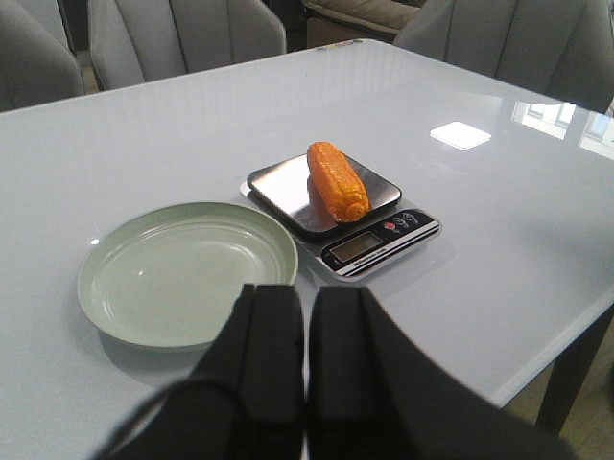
**How do the surface at [244, 358] and the surface at [554, 21] compare, which is closer to the camera?
A. the surface at [244, 358]
B. the surface at [554, 21]**
A

**Is the surface at [449, 121] nearer the camera than the surface at [266, 18] is?
A. No
B. Yes**
B

**How far back from the lens is the surface at [513, 359]?
A. 0.597 m
B. 0.392 m
C. 0.257 m**
B

**Give me the depth of the surface at [265, 119].
A. 0.775 m
B. 1.086 m**
A

**camera to the surface at [163, 20] distance pls
A. 1.173 m
B. 0.423 m
C. 0.594 m
D. 0.835 m**
A

**Estimate the real-world distance between the surface at [266, 18] and the surface at [265, 119].
A. 0.274 m
B. 0.542 m
C. 2.126 m
D. 1.073 m**
B

**I need the actual distance from the surface at [244, 358] to the surface at [163, 20], not the on-screen one.
A. 1.244 m
B. 0.540 m
C. 0.356 m
D. 0.820 m**
A

